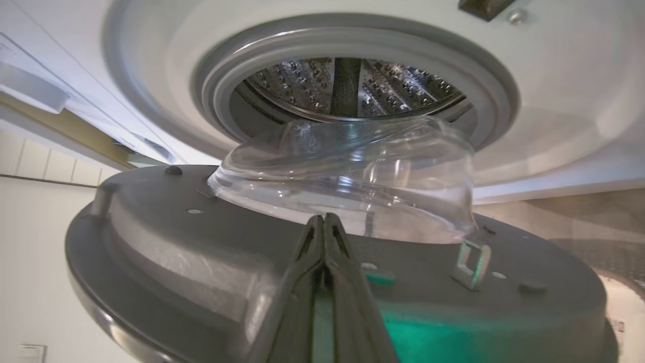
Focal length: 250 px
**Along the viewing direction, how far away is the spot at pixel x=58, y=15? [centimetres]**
Approximately 13.1 cm

